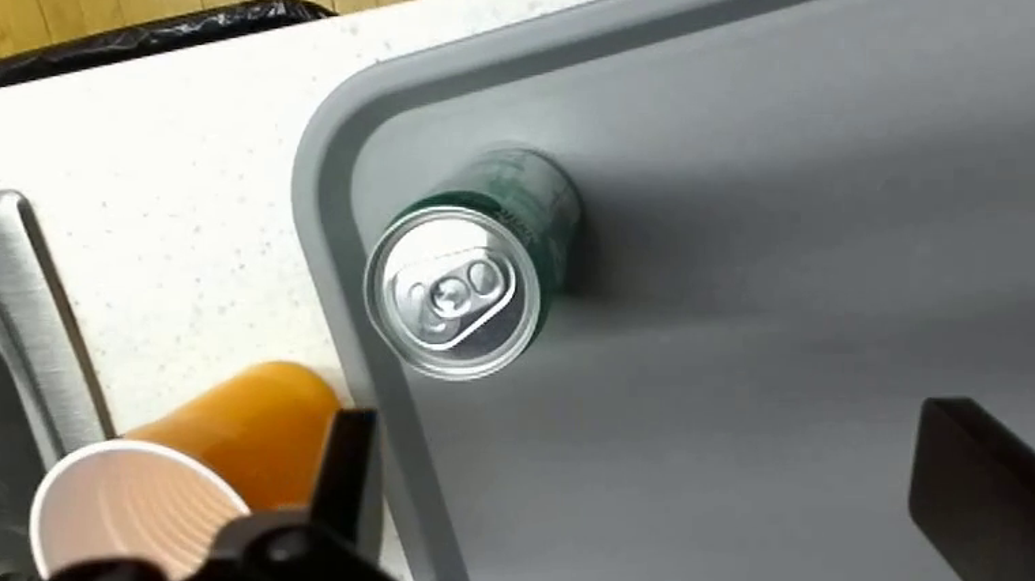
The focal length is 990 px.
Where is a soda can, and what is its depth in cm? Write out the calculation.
Pixel: (467, 263)
Opposite edges: (425, 198), (537, 332)
Apparent span = √((537 - 425)² + (332 - 198)²) = 175 px
True span ≈ 5.2 cm
Distance from the camera = focal length · true span / apparent span = 990 · 5.2 / 175 = 29.4 cm
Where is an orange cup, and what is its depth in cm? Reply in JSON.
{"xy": [249, 429], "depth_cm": 36.8}
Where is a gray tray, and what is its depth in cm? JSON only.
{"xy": [933, 136], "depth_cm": 34.7}
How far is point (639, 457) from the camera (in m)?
0.415
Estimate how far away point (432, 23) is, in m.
0.373
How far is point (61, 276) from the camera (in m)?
0.453
